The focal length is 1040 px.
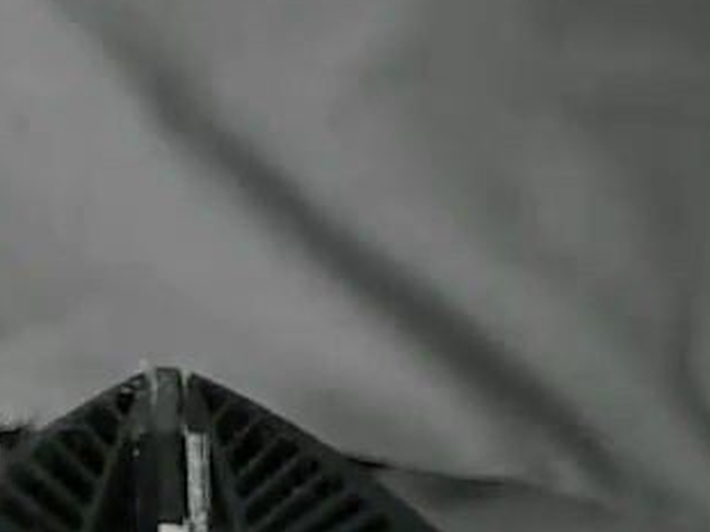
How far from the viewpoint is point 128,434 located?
0.114 m

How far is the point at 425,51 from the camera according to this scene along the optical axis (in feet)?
0.643

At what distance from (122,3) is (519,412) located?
0.383ft

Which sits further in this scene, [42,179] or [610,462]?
[610,462]

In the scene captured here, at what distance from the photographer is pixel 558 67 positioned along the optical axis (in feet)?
0.658

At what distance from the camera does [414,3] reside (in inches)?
7.58

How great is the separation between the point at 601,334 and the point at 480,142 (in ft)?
0.162

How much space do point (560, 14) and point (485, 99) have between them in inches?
0.79

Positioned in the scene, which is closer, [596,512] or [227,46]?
[227,46]

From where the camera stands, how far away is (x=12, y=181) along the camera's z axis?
0.194 meters

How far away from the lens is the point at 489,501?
9.21 inches

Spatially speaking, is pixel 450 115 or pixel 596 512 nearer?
pixel 450 115

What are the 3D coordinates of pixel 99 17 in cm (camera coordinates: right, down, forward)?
(-4.7, -4.6, 18.5)

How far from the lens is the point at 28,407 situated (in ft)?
0.695

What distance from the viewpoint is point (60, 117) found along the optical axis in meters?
0.190

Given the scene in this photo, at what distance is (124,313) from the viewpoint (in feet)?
0.677

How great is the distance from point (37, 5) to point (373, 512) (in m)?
0.124

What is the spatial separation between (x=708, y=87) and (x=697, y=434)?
7.5 centimetres

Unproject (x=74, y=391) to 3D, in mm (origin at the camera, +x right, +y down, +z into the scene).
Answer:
(-58, 26, 212)

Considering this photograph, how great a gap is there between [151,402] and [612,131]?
12.0 centimetres

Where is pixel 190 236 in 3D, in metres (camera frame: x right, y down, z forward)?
(-0.032, -0.006, 0.202)
